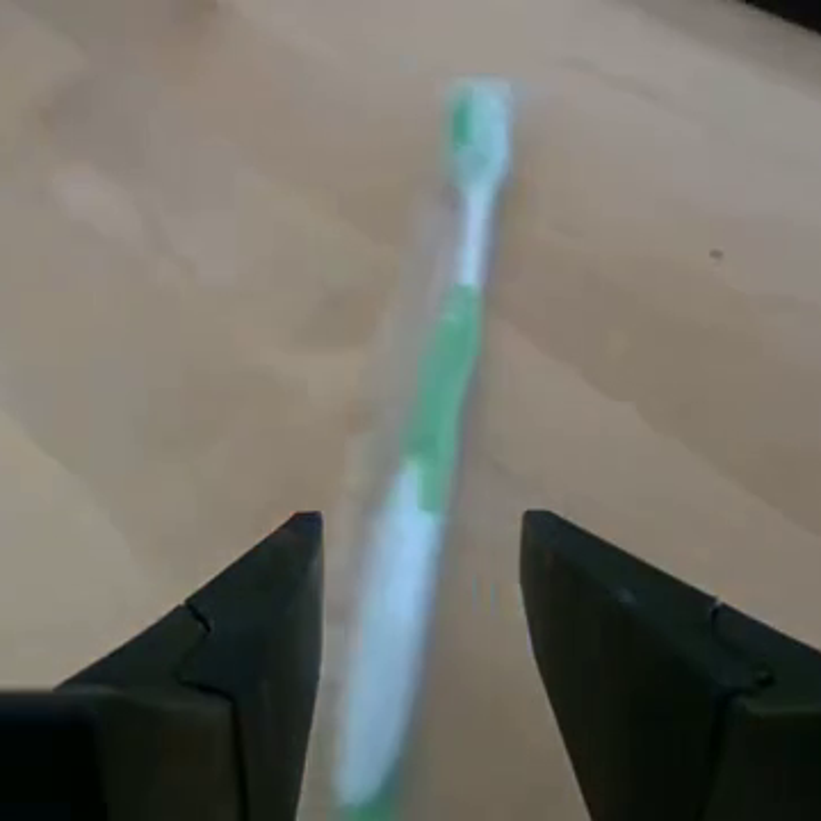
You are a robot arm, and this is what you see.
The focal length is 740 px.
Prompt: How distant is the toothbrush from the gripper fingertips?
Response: I estimate 40 mm.

